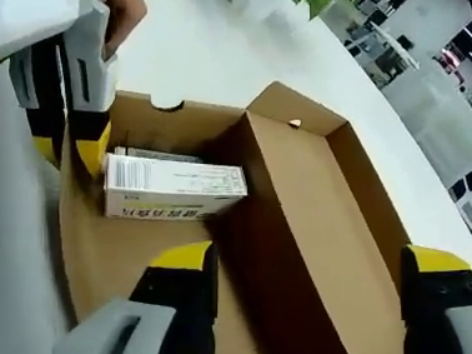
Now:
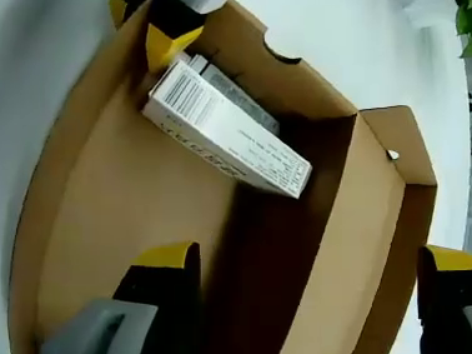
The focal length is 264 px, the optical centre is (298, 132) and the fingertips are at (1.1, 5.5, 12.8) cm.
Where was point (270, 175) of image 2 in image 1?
[215, 190]
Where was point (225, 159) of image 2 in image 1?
[181, 203]
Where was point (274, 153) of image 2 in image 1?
[207, 175]
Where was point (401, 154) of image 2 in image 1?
[302, 118]
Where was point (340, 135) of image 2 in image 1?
[245, 135]
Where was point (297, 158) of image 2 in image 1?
[226, 168]
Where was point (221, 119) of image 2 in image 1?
[159, 174]
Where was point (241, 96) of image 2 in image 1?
[162, 155]
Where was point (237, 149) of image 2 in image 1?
[183, 187]
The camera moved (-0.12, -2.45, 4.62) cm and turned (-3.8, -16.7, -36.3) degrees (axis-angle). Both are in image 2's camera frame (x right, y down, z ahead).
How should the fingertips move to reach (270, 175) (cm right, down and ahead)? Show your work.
Same point in image 1: (215, 190)
Lens distortion: small
Corrected for the turn = (215, 190) rotated by (3.8, 16.7, 36.3) degrees = (279, 137)
Parallax in y = 137 - 175 = -38 px
Pixels from centre = 137 - 132 = 5 px
Depth = (focal length * move down - pixels from centre * move ahead) / parallax = (264 * (-2.45) - 5 * 4.62) / (-38) = (-646.8 - 23.1) / (-38) = -669.9 / (-38) = 17.6 cm
Right of the camera = (x - centre x) * depth / focal length = (270 - 298) * 17.6 / 264 = -1.9 cm
Down from the camera = (y - centre y) * depth / focal length = (175 - 132) * 17.6 / 264 = 2.9 cm
From the fingertips = (right, down, depth) - fingertips = (-1.9, 2.9, 17.6) - (1.1, 5.5, 12.8) = (-3.0, -2.6, 4.8) cm
Between the fingers? no
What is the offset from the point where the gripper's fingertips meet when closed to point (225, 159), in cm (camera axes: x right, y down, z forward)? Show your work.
Same point in image 1: (181, 203)
Lens distortion: too large to triangulate
Depth by eye: about 16.6 cm
Right of the camera: about -4.7 cm
Down from the camera: about 1.8 cm
From the fingertips = (right, down, depth) - fingertips = (-4.7, 1.8, 16.6) - (1.1, 5.5, 12.8) = (-5.8, -3.7, 3.8) cm
Between the fingers? no
